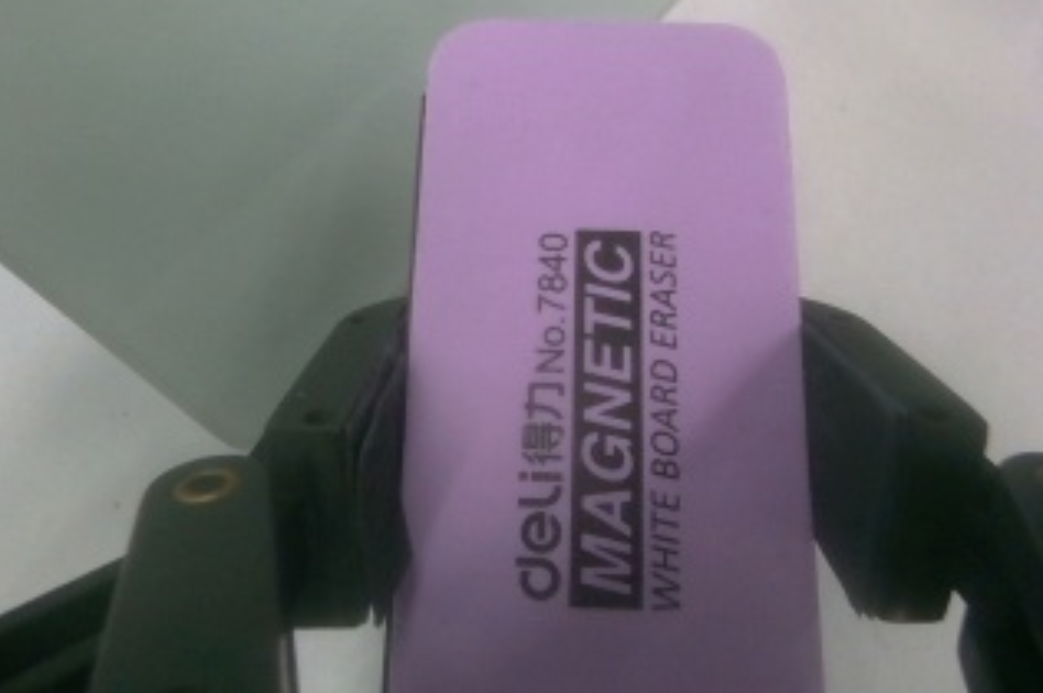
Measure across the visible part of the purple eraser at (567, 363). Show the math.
True size ≈ 4.4 cm
Edges: (410, 363), (800, 363)
Size in the image = 800 - 410 = 390 px
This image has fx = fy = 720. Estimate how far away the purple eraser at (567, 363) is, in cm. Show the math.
Distance = focal length × true size / size in the image = 720 × 4.4 / 390 = 8.1 cm
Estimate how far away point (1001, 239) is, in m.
0.18
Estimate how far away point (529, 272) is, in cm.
8.1
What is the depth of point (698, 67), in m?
0.09
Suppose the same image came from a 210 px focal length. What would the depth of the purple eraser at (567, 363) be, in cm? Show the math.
Distance = focal length × true size / size in the image = 210 × 4.4 / 390 = 2.4 cm
